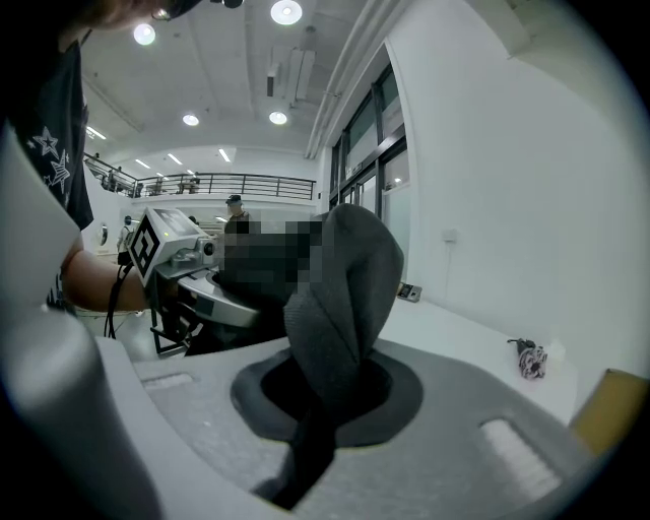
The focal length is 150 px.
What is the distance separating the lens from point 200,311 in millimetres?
131

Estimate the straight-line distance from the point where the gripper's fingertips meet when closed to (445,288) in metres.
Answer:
1.18

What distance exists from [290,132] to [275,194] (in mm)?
2236

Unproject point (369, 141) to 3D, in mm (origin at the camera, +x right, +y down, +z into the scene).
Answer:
(892, -2384, 2712)

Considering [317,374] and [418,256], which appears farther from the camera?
[418,256]

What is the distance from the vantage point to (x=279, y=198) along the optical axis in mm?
4946

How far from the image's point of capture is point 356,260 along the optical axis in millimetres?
91

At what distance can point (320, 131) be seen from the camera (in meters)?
4.02

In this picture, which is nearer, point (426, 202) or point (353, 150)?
point (426, 202)

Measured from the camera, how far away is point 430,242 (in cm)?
106.8

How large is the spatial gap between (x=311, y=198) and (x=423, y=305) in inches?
202.64

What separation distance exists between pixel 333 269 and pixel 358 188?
3.21m

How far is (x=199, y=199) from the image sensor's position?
13.948 ft

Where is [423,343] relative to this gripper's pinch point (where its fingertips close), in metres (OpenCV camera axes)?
(0.386, 0.293, 0.389)

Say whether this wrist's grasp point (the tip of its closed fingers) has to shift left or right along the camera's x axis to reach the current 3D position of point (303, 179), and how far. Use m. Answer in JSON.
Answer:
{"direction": "left", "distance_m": 0.825}

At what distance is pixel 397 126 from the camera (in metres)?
1.85

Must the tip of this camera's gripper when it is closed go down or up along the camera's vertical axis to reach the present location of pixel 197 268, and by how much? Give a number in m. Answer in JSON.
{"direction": "up", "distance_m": 0.036}

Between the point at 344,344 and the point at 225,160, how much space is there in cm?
658.3

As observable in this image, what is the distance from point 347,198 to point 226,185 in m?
4.41

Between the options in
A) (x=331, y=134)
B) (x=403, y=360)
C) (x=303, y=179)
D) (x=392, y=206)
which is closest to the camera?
(x=403, y=360)

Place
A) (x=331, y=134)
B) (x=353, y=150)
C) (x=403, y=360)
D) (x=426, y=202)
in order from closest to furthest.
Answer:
(x=403, y=360) → (x=426, y=202) → (x=353, y=150) → (x=331, y=134)

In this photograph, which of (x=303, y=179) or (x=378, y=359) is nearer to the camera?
(x=378, y=359)

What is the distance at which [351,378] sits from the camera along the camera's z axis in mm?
71

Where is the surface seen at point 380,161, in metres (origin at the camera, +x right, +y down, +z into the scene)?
(0.858, -1.494, 2.149)

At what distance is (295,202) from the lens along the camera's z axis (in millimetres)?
5056

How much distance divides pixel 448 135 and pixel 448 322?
4.372 ft

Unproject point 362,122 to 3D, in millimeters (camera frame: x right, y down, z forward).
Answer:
(864, -3237, 2979)
